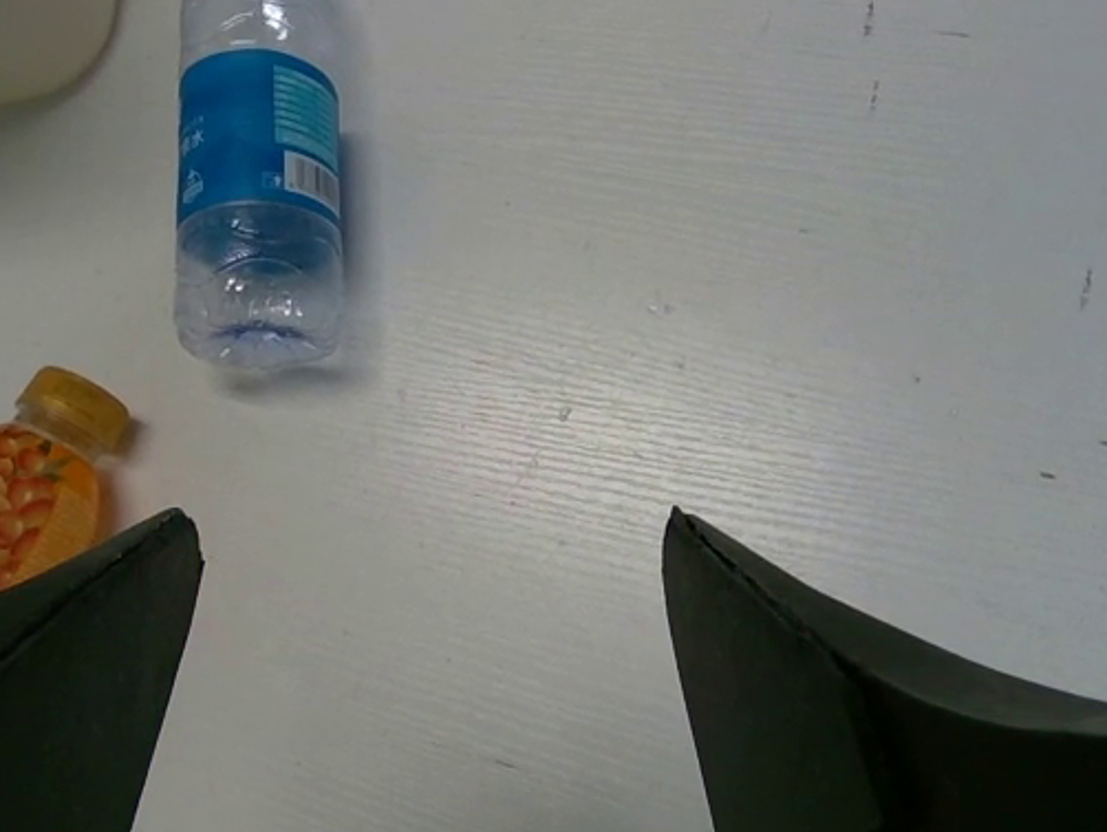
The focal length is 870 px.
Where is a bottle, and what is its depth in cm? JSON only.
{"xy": [261, 49], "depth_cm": 32.4}
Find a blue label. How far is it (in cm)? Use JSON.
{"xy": [256, 104], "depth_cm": 31.7}
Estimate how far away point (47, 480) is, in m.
0.317
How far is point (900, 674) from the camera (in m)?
0.080
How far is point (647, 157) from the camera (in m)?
0.345
